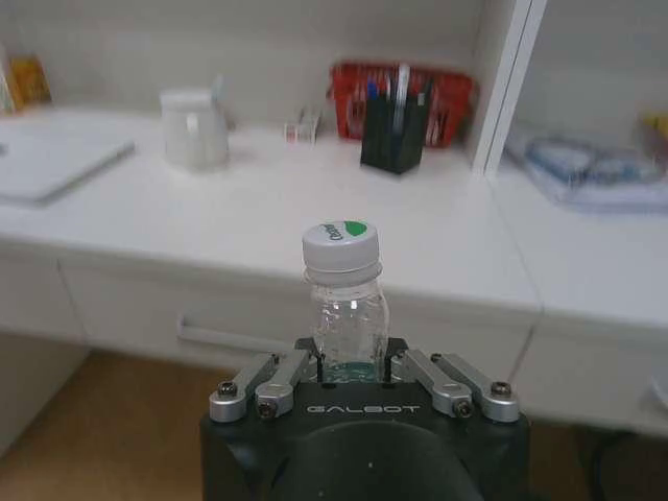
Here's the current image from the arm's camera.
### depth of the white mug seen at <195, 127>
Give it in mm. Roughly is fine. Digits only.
573

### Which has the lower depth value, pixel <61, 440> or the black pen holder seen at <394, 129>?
black pen holder seen at <394, 129>

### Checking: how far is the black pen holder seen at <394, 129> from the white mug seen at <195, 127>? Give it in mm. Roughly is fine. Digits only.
281

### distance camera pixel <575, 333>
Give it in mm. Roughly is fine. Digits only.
392

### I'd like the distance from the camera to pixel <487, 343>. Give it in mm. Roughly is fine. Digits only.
417

